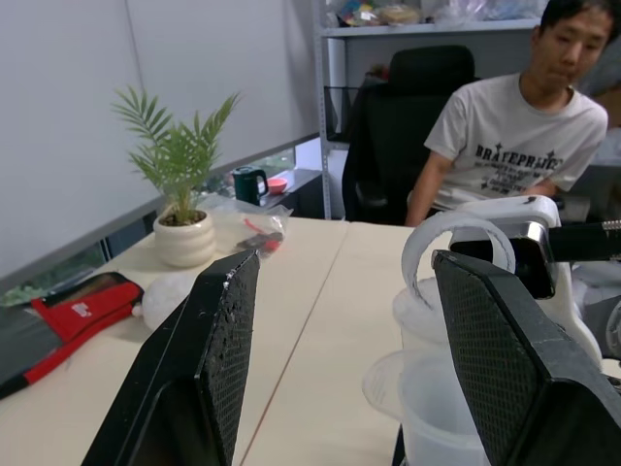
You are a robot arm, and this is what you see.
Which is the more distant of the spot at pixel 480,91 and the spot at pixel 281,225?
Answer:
The spot at pixel 480,91
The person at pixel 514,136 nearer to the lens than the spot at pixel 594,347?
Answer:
No
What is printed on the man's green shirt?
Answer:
The shirt is white, with dark lettering
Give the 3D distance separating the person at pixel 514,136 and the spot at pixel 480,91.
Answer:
16.0 centimeters
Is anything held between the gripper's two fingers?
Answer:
No, the fingers are open and nothing is gripped between them.
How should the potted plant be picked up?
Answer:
By the pot, keeping it upright
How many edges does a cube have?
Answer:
Twelve edges
